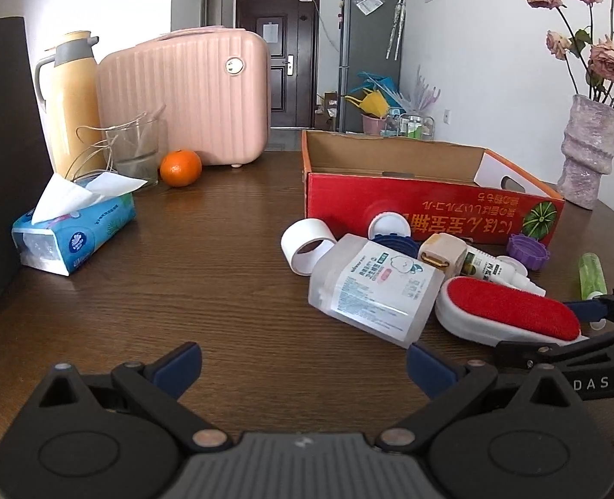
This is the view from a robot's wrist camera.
Find the real distance, not the image one, between the yellow thermos @ (70, 104) and the grey fridge @ (369, 56).
[a] 2878 mm
[b] 1427 mm
[c] 708 mm
[d] 5804 mm

a

Find the real distance, not the image one, between the pink case @ (192, 95) and the dark door @ (280, 60).
[a] 4477 mm
[b] 6747 mm
[c] 2971 mm
[d] 1972 mm

a

Find the real distance, not the image one, between pixel (312, 153) and the blue tissue pack @ (72, 233).
[a] 376 mm
[b] 824 mm

a

